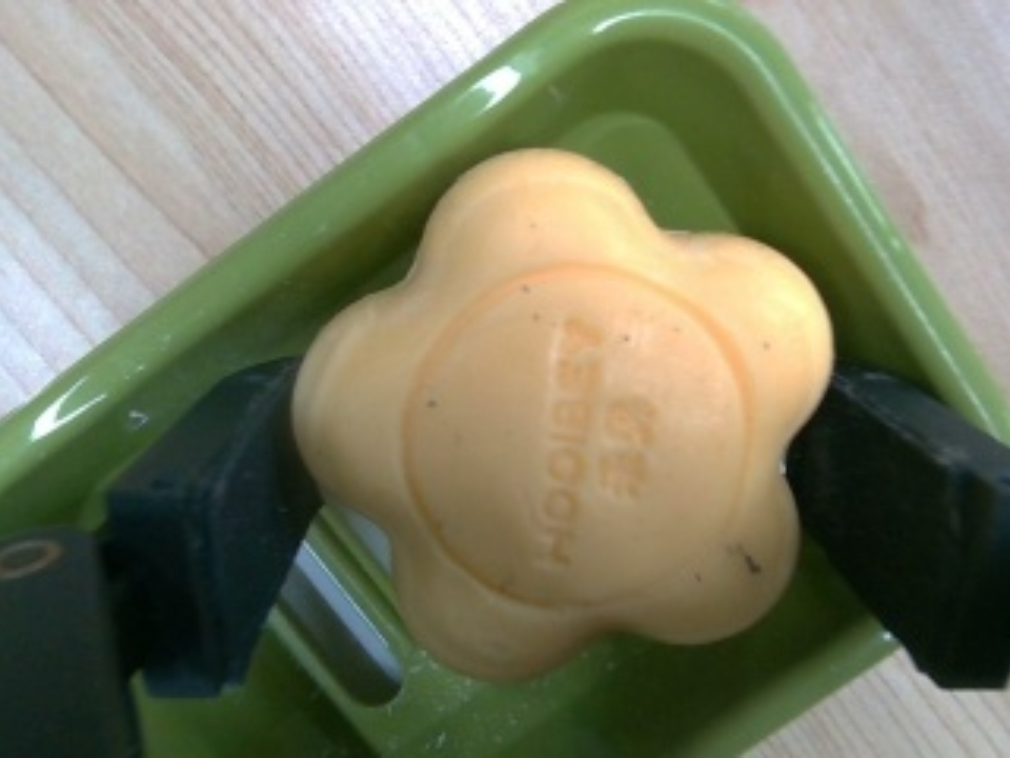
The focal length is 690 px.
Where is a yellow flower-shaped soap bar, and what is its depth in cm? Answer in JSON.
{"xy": [557, 396], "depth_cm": 6.3}
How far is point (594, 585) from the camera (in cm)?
6.8
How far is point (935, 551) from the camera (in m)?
0.070
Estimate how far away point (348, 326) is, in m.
0.073
